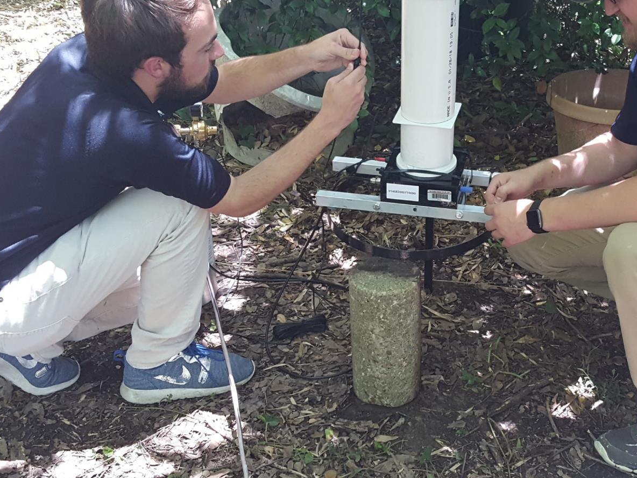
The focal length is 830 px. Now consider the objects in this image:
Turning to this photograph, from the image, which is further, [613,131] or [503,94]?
[503,94]

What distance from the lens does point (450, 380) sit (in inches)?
118

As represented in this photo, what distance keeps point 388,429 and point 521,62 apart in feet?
7.85

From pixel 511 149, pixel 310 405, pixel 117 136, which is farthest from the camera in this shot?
pixel 511 149

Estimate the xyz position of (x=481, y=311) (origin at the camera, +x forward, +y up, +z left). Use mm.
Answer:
(3327, -297, -663)

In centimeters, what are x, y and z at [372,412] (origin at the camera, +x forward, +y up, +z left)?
(289, -60, -19)

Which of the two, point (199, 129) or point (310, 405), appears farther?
point (199, 129)

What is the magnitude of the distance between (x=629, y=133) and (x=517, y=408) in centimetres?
103

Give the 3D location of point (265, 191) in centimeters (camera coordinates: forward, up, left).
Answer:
(270, 15, 17)

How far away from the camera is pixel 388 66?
4931 millimetres

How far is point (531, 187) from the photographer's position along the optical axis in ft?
8.92

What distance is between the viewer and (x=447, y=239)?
12.3 ft

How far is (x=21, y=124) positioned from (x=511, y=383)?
1.86 m

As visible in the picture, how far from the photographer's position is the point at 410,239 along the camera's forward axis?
12.5ft

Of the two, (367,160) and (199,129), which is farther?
(199,129)

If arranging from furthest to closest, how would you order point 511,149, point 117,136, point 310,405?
point 511,149, point 310,405, point 117,136

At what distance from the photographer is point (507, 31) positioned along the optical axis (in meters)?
3.90

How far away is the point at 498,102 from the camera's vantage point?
179 inches

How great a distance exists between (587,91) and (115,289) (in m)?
2.40

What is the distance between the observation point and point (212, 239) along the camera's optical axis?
3.58 meters

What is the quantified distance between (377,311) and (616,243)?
78 centimetres

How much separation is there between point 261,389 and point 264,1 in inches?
93.7

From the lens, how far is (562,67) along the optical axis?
4.08 metres
